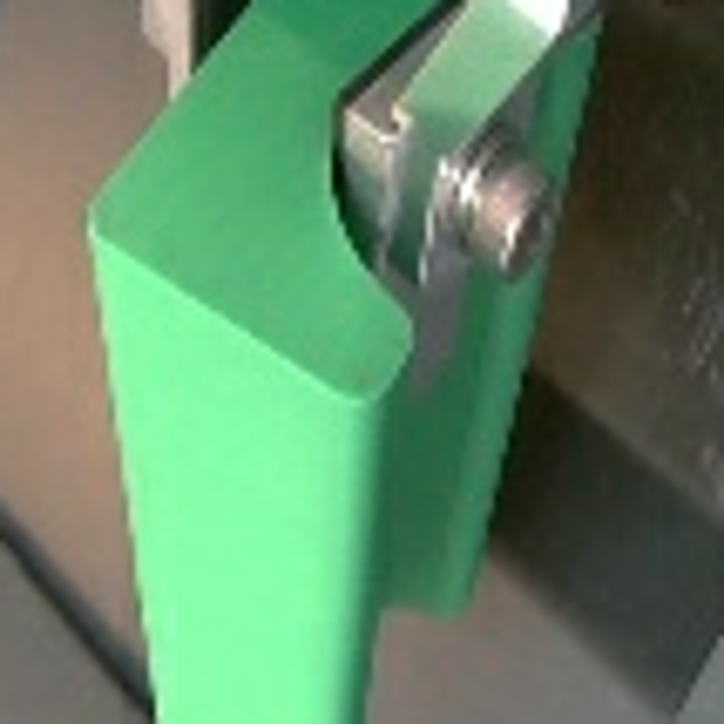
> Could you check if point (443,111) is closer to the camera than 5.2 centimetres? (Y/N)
N
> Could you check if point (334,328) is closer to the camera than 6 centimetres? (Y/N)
N
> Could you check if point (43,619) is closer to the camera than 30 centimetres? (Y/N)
N
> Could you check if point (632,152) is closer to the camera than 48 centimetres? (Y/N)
Y
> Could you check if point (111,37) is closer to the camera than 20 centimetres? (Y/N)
N
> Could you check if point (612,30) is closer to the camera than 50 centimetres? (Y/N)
Y
